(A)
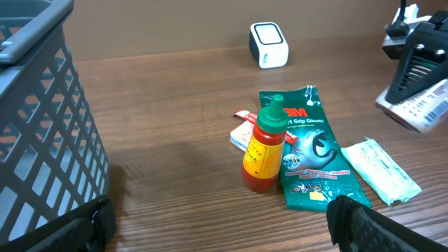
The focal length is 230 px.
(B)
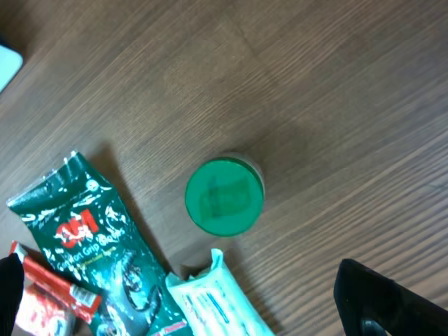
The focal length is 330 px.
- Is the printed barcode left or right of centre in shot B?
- left
